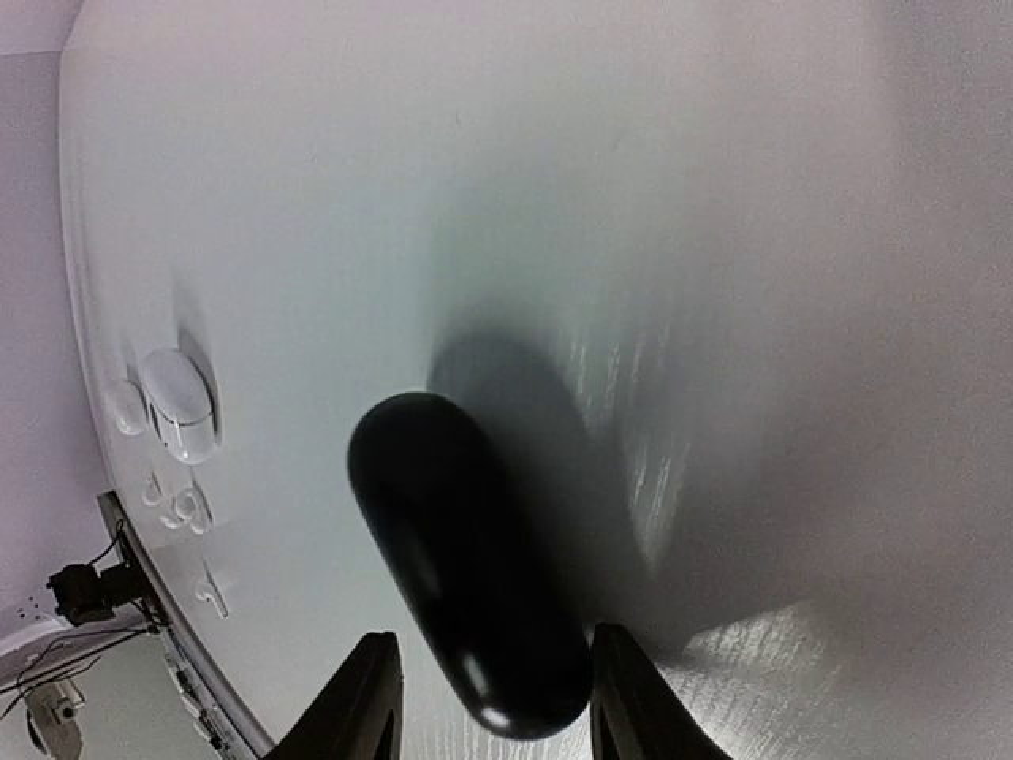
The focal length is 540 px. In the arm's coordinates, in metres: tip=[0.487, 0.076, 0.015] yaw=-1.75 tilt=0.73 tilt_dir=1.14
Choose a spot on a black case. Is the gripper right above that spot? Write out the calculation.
Black case: pixel (467, 570)
Spot straight below the gripper: (492, 658)
Gap right in the picture ~ 0.000 m
Gap up in the picture ~ 0.024 m
Picture right, in the arm's axes = (cos(yaw), sin(yaw)) = (cos(-1.75), sin(-1.75)) = (-0.178, -0.984)
Picture up, in the arm's axes = (-sin(yaw), cos(yaw)) = (0.984, -0.178)
Move = gap right * picture right + gap up * picture up = 0.000 * (-0.178, -0.984) + 0.024 * (0.984, -0.178) = (0.024, -0.004) m
New position = tip + move = (0.487, 0.076) + (0.024, -0.004) = (0.511, 0.072) m
Distance to move = sqrt(0.024**2 + (-0.004)**2) = 0.024 m
Lined up (within 0.02 m)? 0.024 >= 0.02, so no
